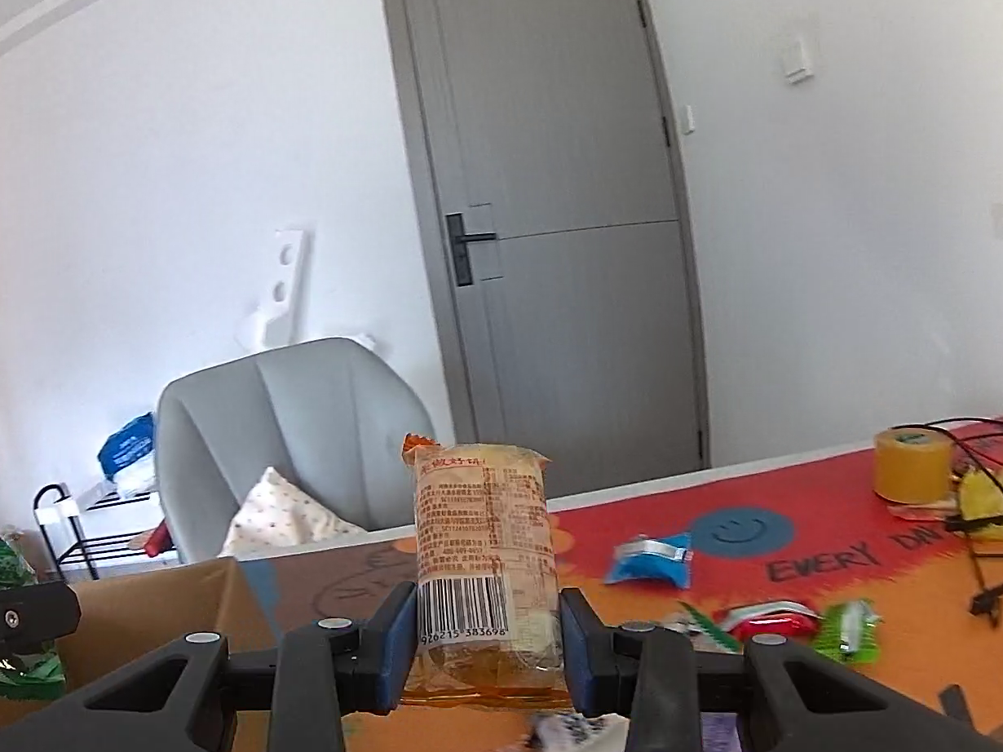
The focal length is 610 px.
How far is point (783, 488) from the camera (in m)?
0.53
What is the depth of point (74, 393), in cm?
190.9
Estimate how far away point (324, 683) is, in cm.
7.7
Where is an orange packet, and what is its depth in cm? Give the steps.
Position in the image: (485, 559)
Edges: (418, 572), (556, 570)
Size in pixels = √((556 − 418)² + (572 − 570)²) = 138 px
Actual size ≈ 3.2 cm
Depth = focal length × actual size ÷ size in pixels = 610 × 3.2 ÷ 138 = 14.1 cm
